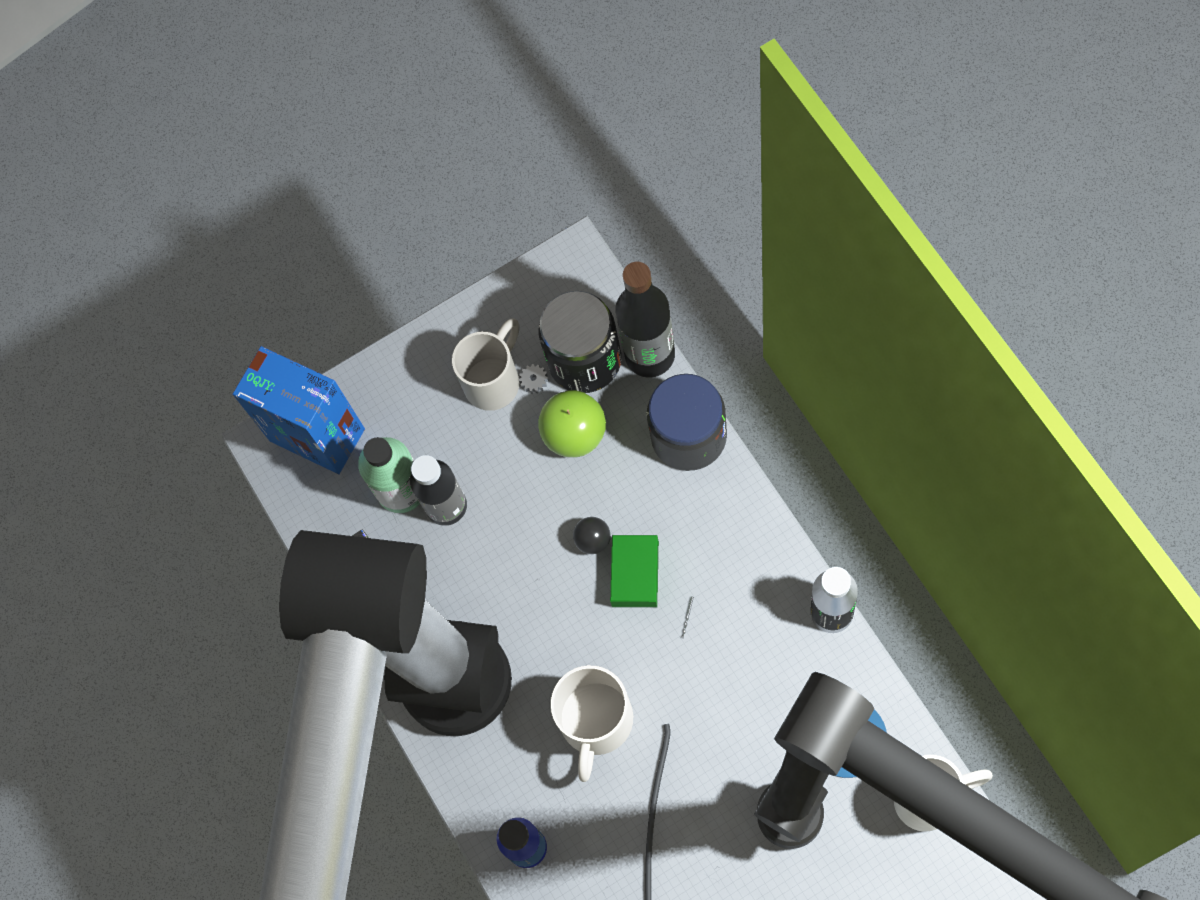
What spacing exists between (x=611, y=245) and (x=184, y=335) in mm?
752

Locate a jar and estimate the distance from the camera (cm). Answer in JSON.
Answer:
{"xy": [580, 341], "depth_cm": 208.6}

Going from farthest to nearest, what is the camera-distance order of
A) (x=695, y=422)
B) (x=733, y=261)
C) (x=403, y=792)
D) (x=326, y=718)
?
(x=733, y=261)
(x=403, y=792)
(x=695, y=422)
(x=326, y=718)

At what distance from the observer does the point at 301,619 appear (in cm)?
155.7

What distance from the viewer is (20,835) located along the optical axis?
9.696 feet

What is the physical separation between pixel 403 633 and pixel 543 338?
60.8cm

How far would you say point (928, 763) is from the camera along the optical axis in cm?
143.4

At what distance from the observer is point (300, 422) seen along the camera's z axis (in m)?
2.03

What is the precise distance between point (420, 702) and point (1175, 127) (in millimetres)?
1860

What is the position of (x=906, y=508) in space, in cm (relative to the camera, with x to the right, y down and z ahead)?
(45.7, 8.7, 277.6)

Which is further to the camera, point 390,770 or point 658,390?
point 390,770

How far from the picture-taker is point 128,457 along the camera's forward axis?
3145 mm

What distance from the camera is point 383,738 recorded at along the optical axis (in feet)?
9.69

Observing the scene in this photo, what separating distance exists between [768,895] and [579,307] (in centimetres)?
67.8

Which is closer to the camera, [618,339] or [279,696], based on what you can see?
[618,339]

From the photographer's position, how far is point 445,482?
205.3 cm

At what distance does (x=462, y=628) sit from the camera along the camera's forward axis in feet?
6.48

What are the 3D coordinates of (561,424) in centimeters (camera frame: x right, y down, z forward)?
(-4.4, -2.9, 210.6)
